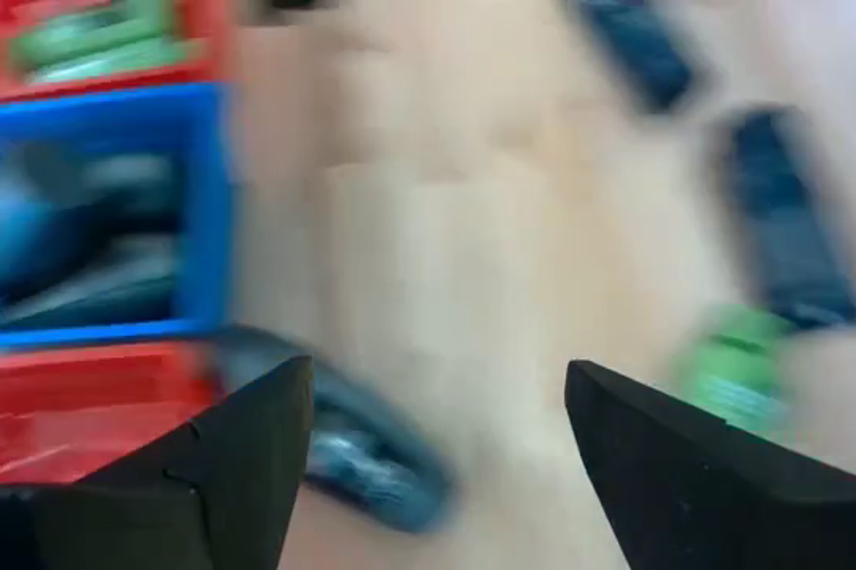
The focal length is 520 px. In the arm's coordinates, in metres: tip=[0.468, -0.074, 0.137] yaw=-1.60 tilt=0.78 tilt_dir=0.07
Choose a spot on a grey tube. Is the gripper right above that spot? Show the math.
Grey tube: at (360, 452)
Where the gripper would land: (447, 448)
Gap right in the picture ~ -0.034 m
Gap up in the picture ~ -0.004 m
Picture right, in the arm's axes = (cos(yaw), sin(yaw)) = (cos(-1.60), sin(-1.60)) = (-0.029, -1.000)
Picture up, in the arm's axes = (-sin(yaw), cos(yaw)) = (1.000, -0.029)
Move = gap right * picture right + gap up * picture up = -0.034 * (-0.029, -1.000) + (-0.004) * (1.000, -0.029) = (-0.003, 0.034) m
New position = tip + move = (0.468, -0.074) + (-0.003, 0.034) = (0.465, -0.040) m
Distance to move = sqrt((-0.003)**2 + 0.034**2) = 0.034 m
Lined up (within 0.02 m)? 0.034 >= 0.02, so no
